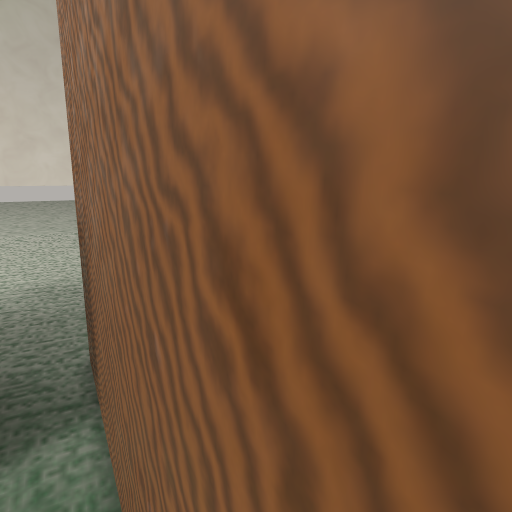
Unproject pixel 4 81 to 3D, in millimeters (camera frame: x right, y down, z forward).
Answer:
(-3415, -2370, 5164)

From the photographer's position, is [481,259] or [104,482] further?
[104,482]

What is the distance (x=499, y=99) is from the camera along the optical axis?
0.05m

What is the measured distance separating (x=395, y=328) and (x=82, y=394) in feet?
3.15

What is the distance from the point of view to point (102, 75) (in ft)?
1.08

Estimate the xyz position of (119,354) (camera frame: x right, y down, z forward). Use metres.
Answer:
(-0.150, 0.108, 0.417)

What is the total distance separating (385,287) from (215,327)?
0.09m

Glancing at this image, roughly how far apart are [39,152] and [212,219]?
6.44 meters

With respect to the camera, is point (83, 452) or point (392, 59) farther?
point (83, 452)

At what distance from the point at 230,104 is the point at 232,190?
0.03 meters

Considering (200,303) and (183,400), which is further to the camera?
(183,400)

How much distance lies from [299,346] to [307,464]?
0.03 meters

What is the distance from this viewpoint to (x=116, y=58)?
0.26m

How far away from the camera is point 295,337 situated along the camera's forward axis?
93 millimetres

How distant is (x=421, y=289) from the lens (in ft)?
0.19

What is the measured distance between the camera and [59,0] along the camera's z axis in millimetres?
704

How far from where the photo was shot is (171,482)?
240 millimetres

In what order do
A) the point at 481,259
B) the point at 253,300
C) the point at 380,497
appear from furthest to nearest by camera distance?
the point at 253,300, the point at 380,497, the point at 481,259

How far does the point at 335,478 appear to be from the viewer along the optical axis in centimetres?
8.4

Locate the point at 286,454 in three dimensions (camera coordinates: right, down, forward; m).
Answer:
(0.008, 0.054, 0.103)

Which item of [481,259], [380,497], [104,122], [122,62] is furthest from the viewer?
[104,122]

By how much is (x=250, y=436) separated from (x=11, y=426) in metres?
0.86

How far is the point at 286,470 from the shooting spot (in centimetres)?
10.4
